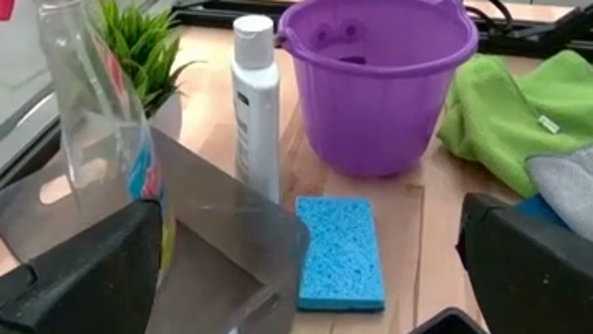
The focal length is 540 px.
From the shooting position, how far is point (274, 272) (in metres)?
0.38

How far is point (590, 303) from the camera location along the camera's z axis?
2.93 inches

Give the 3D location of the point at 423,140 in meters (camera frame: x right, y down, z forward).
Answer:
(0.110, -0.025, 0.478)

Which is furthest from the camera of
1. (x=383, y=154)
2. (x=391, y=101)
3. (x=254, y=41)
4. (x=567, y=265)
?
(x=383, y=154)

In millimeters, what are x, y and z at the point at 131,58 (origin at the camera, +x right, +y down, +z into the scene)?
(-136, -89, 428)

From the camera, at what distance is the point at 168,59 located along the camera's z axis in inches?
17.83

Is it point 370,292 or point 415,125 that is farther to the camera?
point 415,125

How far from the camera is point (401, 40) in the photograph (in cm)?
52.2

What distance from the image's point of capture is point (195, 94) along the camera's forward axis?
2.021 ft

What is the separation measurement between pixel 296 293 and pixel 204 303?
0.254 ft

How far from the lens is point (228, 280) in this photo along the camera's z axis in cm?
40.6

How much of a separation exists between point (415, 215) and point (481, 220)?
14.57 inches

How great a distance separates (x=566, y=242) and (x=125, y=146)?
0.27 metres

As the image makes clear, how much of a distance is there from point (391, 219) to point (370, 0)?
0.21 meters

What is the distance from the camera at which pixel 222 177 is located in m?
0.38

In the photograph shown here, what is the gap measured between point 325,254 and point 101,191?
0.17 meters

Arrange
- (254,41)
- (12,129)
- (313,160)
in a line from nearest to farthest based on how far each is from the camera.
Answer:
(254,41), (313,160), (12,129)

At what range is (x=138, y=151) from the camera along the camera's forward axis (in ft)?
1.05

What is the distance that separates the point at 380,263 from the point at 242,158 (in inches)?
5.27

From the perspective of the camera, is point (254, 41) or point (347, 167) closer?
point (254, 41)

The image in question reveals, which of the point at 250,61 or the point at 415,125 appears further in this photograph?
the point at 415,125

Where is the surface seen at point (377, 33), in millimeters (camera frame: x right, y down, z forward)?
(79, -133, 530)

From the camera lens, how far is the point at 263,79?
0.35 meters
